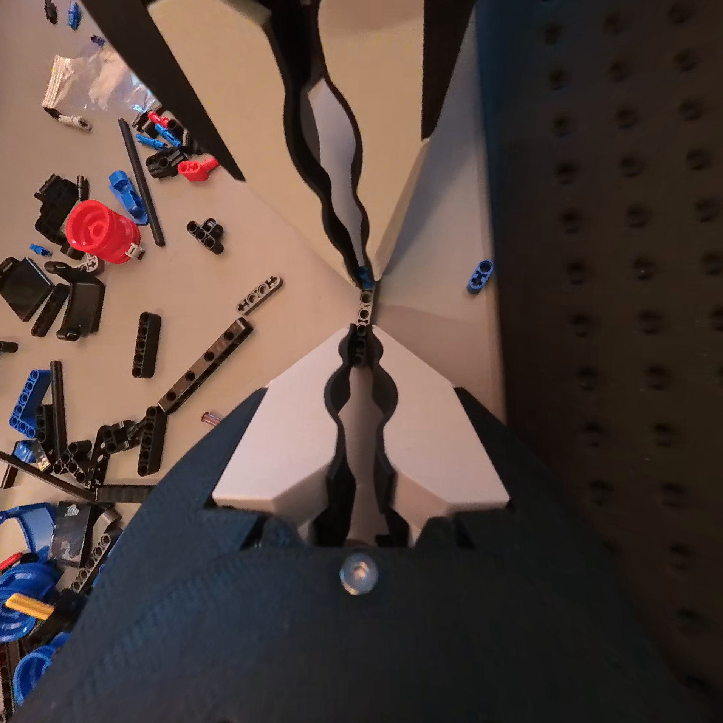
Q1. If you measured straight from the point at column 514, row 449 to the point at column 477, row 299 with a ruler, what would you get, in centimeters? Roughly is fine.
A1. 9 cm.

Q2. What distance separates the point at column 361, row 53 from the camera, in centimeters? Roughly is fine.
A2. 8 cm.

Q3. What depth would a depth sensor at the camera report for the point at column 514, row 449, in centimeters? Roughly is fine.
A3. 7 cm.

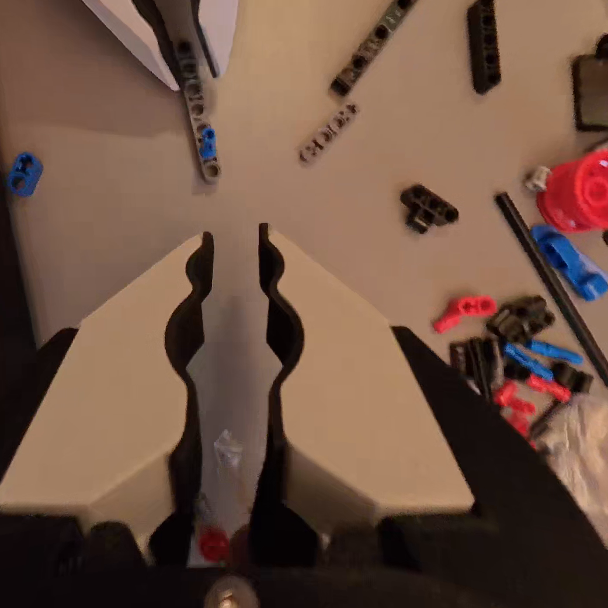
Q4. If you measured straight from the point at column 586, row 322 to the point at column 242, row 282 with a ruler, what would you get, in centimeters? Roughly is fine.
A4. 15 cm.

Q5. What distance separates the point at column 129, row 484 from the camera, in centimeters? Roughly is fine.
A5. 6 cm.

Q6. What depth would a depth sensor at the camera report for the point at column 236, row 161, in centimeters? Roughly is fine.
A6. 18 cm.

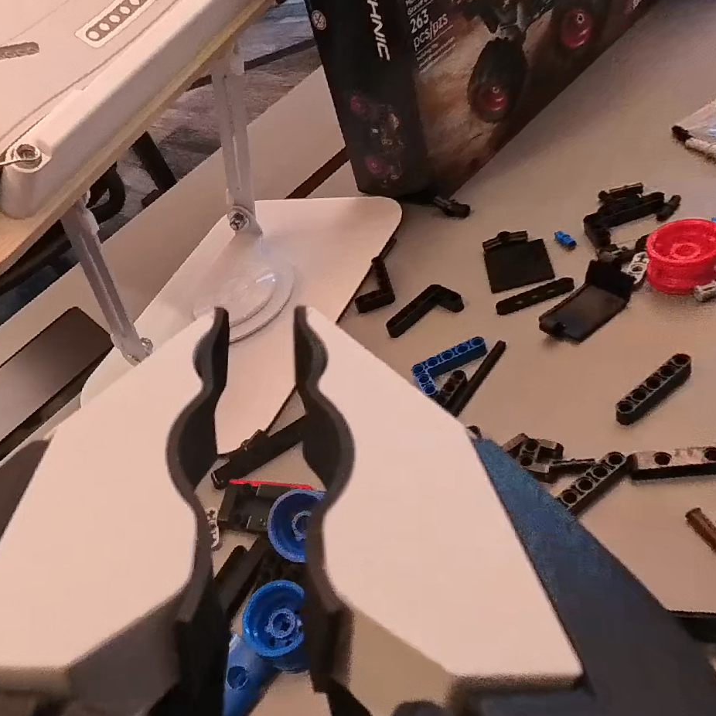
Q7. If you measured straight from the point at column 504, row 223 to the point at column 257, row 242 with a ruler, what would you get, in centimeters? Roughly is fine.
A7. 17 cm.

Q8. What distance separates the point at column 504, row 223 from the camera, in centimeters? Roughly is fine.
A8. 40 cm.

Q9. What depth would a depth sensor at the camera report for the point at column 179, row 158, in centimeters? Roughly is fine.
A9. 263 cm.

